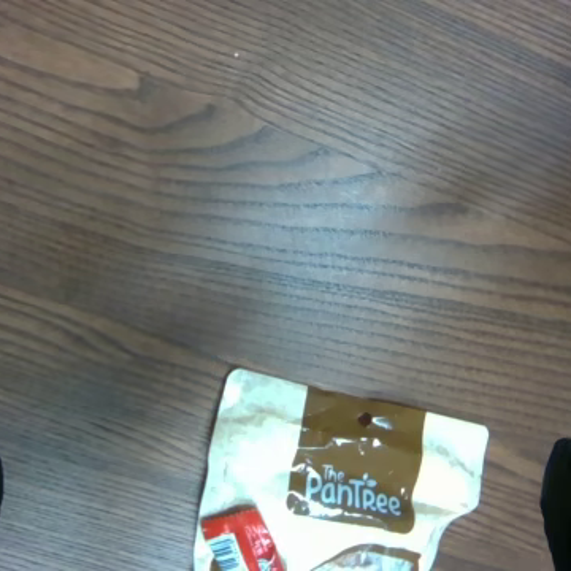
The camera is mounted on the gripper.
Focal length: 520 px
Relative to my fingertips, how far to the side is the barcode? Answer in a sentence.
Answer:
The side offset from the fingertips to the barcode works out to 2.0 centimetres to the left.
Tell me how far into the scene the barcode sits, measured from the camera. Answer in a sentence.
Answer:
The barcode sits 26.4 centimetres from the camera.
Operator here: in the gripper camera, should I jog up or down to aim at the barcode? Answer in a sentence.
Answer:
Aiming the end effector at the barcode requires, in the camera image, a move down.
